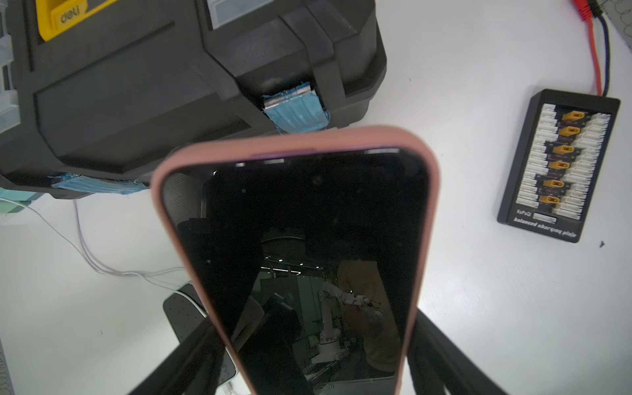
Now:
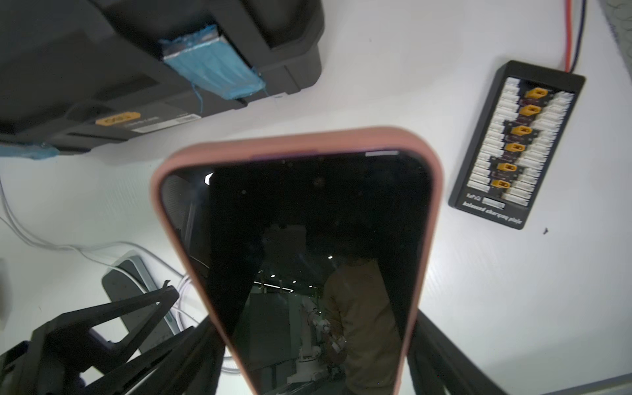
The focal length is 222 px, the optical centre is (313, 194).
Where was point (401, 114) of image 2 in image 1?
[443, 140]
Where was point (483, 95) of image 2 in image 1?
[520, 120]
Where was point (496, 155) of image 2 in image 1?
[542, 173]
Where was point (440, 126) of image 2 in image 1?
[482, 149]
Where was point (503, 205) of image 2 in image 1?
[554, 220]
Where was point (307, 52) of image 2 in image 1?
[371, 96]
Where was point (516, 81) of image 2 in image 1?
[552, 106]
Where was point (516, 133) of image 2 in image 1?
[559, 152]
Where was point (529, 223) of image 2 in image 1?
[584, 236]
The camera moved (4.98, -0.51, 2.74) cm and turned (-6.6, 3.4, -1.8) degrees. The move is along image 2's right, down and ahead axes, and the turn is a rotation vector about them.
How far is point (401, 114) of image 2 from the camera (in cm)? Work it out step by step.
In image 1: (443, 140)
Lens distortion: small
Corrected for the turn = (443, 140) rotated by (6.6, -3.4, 1.8) degrees = (432, 118)
Parallax in x = 432 - 401 = 31 px
Pixels from centre = 432 - 313 = 119 px
Depth = (focal length · move right - pixels from centre · move ahead) / parallax = (222 · 4.98 - 119 · 2.74) / 31 = (1105.56 - 326.06) / 31 = 779.5 / 31 = 25.1 cm
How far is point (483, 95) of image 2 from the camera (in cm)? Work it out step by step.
In image 1: (520, 120)
Lens distortion: small
Corrected for the turn = (520, 120) rotated by (6.6, -3.4, 1.8) degrees = (507, 102)
Parallax in x = 507 - 483 = 24 px
Pixels from centre = 507 - 313 = 194 px
Depth = (focal length · move right - pixels from centre · move ahead) / parallax = (222 · 4.98 - 194 · 2.74) / 24 = (1105.56 - 531.56) / 24 = 574 / 24 = 23.9 cm
